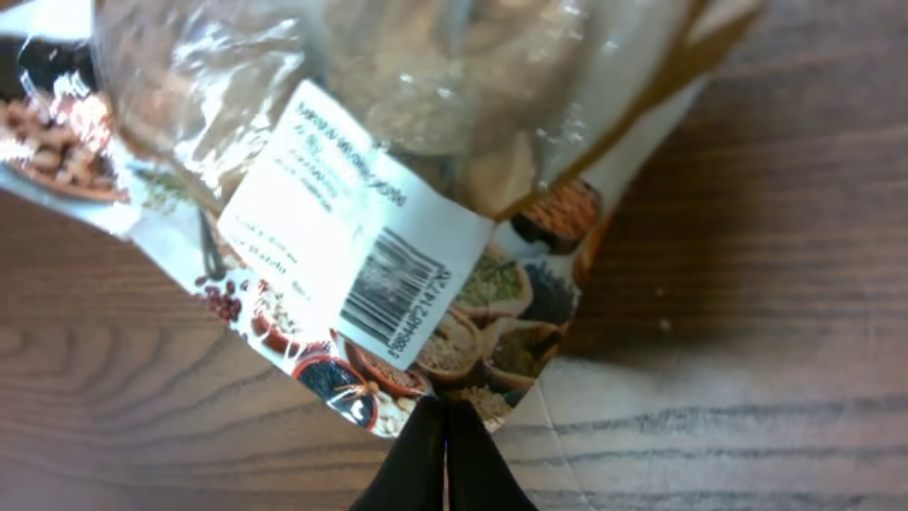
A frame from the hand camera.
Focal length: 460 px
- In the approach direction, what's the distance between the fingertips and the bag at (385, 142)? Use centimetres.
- 0.6 centimetres
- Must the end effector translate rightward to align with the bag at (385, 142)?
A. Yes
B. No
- B.
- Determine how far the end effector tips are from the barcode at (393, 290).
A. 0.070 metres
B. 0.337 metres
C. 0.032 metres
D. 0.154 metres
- C.
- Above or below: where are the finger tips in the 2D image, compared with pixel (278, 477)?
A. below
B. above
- B.
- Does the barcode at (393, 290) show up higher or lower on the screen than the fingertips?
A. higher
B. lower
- A.
